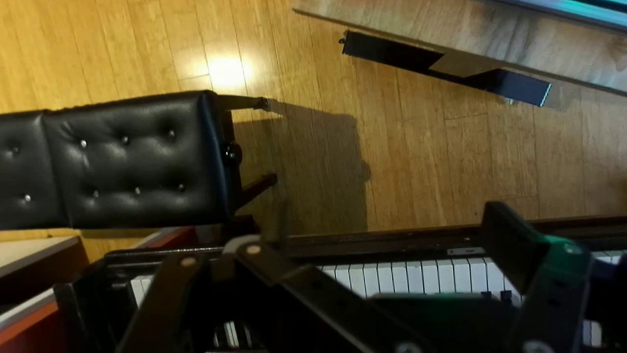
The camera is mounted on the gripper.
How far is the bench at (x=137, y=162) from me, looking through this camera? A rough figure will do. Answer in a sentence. The range from the camera to the bench at (x=137, y=162) is 98 cm.
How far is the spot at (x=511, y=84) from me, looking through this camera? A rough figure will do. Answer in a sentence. The range from the camera to the spot at (x=511, y=84) is 105 cm.
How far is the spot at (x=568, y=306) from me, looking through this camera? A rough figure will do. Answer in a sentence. The range from the camera to the spot at (x=568, y=306) is 8 cm.
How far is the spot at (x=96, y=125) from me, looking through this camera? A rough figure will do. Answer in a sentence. The range from the camera to the spot at (x=96, y=125) is 100 cm.
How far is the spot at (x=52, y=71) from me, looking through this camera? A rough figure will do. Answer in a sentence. The range from the camera to the spot at (x=52, y=71) is 155 cm.
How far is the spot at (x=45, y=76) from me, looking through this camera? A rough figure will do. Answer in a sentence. The range from the camera to the spot at (x=45, y=76) is 156 cm.
